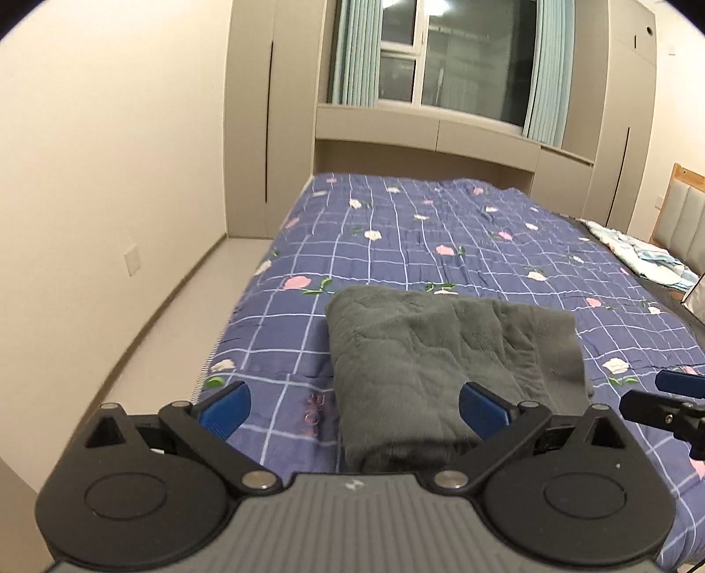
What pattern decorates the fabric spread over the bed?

White grid lines with scattered flowers

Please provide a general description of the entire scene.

The view is of a bedroom in which a grey, quilted-looking textile lies folded on a bed with a blue-purple floral cover. Behind the bed, tall built-in cabinets flank a window with light teal curtains, and a pale wall stands to the left. The black jaws of a gripper with blue pads extend into the foreground.

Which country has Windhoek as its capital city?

Windhoek is the capital city of Namibia.

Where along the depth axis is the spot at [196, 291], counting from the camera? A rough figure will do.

Approx. 57 in.

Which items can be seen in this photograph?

The photograph shows a bed with a patterned cover, a folded grey textile, a window with curtains, built-in cabinets, pale walls and a black gripper with blue pads.

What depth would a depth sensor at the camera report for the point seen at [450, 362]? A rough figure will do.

Approx. 11 in.

